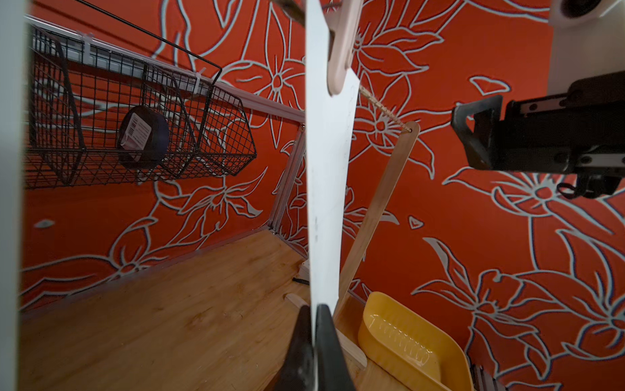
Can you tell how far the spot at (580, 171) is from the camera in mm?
188 mm
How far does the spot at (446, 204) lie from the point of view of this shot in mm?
601 mm
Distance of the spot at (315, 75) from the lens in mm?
65 mm
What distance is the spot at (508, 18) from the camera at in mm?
488 mm
